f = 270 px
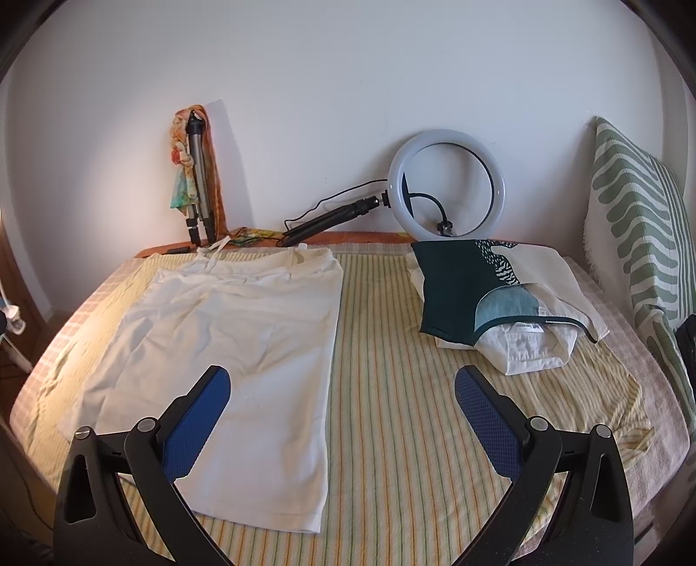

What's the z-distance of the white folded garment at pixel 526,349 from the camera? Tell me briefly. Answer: Roughly 25.0cm from the viewpoint.
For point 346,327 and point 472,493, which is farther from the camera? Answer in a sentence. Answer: The farther one is point 346,327.
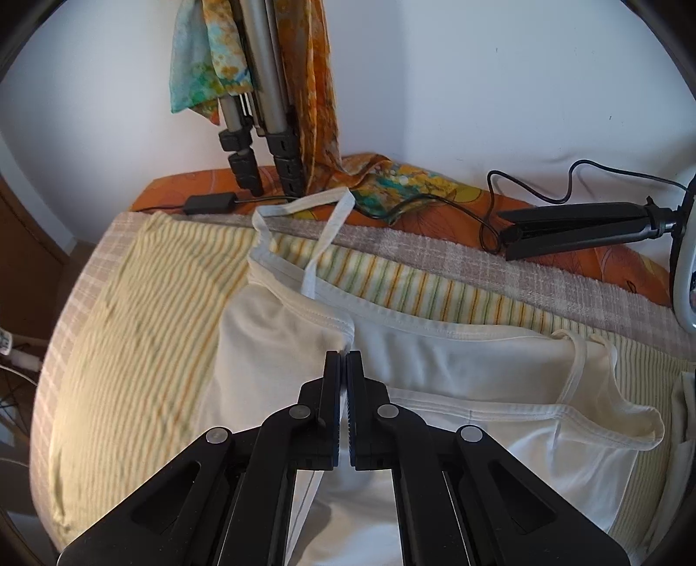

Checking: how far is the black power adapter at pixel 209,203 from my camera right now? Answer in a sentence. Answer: The camera is 23.5cm from the black power adapter at pixel 209,203.
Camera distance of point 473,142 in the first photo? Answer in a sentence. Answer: The depth is 41.8cm.
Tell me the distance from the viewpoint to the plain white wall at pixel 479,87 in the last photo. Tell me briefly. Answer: About 13.8cm from the camera.
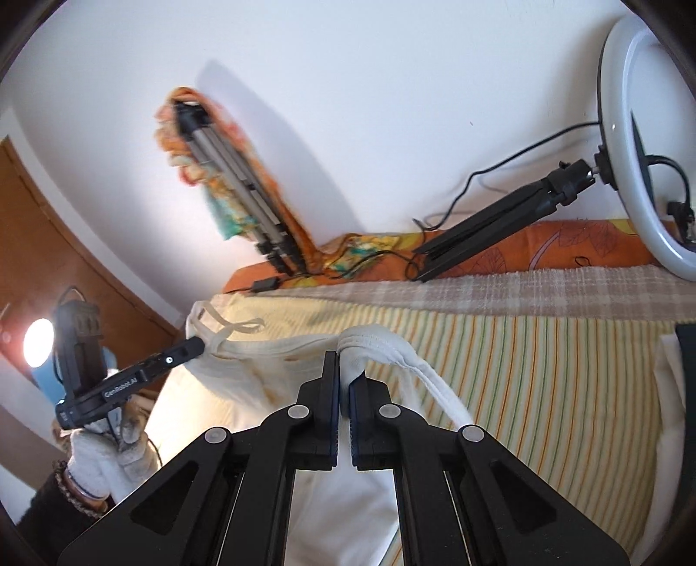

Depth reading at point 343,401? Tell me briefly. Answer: 9.5cm, roughly.
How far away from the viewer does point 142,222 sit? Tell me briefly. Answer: About 63.8cm.
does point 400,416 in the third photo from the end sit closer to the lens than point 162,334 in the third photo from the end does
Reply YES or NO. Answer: YES.
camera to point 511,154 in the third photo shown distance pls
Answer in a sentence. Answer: It's about 19.0cm away.
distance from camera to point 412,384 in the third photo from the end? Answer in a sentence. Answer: Point 412,384 in the third photo from the end sits about 25.8cm away.
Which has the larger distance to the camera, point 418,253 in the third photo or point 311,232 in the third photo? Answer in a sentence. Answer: My answer is point 311,232 in the third photo.
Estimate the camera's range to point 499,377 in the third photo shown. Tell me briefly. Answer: Approximately 16.5cm.
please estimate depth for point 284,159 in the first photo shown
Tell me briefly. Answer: About 50.0cm.
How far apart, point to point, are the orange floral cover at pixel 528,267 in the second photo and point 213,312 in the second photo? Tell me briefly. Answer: About 23.4cm.
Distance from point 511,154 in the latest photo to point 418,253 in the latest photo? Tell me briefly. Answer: ~14.4cm
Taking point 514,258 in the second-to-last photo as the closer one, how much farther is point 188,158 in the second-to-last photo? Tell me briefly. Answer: By about 11.3cm.
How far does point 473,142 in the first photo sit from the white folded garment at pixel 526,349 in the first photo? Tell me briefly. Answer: About 39.1cm, straight-line.
